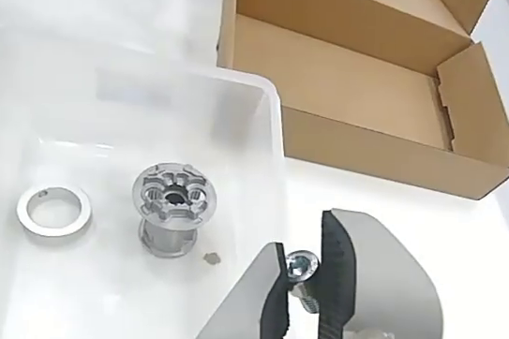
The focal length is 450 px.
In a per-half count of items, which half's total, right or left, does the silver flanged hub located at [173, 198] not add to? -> right
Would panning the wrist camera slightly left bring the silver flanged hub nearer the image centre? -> yes
